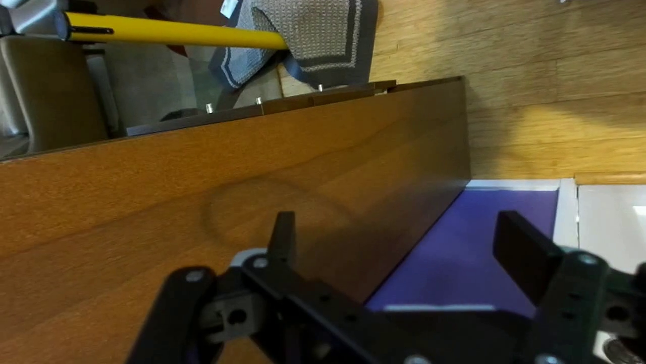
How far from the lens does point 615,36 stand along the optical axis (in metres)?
1.084

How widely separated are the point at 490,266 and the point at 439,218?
0.313m

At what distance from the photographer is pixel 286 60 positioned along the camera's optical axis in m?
1.695

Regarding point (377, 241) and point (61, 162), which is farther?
point (377, 241)

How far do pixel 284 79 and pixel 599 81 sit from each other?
1.229 m

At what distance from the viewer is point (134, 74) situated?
2.463 meters

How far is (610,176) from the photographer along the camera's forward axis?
3.846 ft

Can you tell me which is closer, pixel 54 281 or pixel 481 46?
pixel 54 281

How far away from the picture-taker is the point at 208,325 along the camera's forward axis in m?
0.103

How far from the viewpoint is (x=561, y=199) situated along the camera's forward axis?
1087mm

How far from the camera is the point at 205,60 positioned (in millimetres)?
2080

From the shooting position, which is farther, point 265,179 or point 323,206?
point 323,206

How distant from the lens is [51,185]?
11.51 inches

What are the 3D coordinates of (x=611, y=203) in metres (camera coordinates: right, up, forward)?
(0.800, -0.055, 1.034)

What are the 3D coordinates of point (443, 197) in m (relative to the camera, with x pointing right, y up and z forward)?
(0.362, -0.042, 1.134)

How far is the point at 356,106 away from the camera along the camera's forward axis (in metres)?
0.696

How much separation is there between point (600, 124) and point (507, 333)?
136.2 cm

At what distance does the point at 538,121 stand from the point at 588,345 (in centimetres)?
137.0

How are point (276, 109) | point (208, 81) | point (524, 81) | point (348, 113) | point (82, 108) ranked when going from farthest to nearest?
1. point (82, 108)
2. point (208, 81)
3. point (524, 81)
4. point (348, 113)
5. point (276, 109)

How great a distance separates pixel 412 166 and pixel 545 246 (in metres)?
0.812

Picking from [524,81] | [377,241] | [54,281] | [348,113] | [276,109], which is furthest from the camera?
[524,81]

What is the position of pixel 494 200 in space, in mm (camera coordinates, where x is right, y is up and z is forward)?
(542, -55, 1189)

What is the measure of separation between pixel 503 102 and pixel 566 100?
7.16 inches
